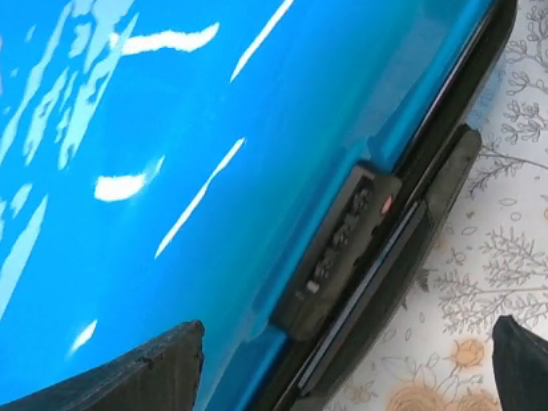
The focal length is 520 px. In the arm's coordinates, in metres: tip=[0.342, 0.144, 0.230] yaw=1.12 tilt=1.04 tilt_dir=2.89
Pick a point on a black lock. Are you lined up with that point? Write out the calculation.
Black lock: at (341, 248)
Where the gripper would land, going straight down: (454, 335)
Gap right in the picture ~ -0.024 m
Gap up in the picture ~ 0.036 m
Picture right, in the arm's axes = (cos(yaw), sin(yaw)) = (cos(1.12), sin(1.12)) = (0.436, 0.900)
Picture up, in the arm's axes = (-sin(yaw), cos(yaw)) = (-0.900, 0.436)
Move = gap right * picture right + gap up * picture up = -0.024 * (0.436, 0.900) + 0.036 * (-0.900, 0.436) = (-0.043, -0.006) m
Goal = tip + move = (0.342, 0.144) + (-0.043, -0.006) = (0.299, 0.138) m
Distance to move = sqrt((-0.043)**2 + (-0.006)**2) = 0.043 m
Lined up (within 0.02 m)? 0.043 >= 0.02, so no
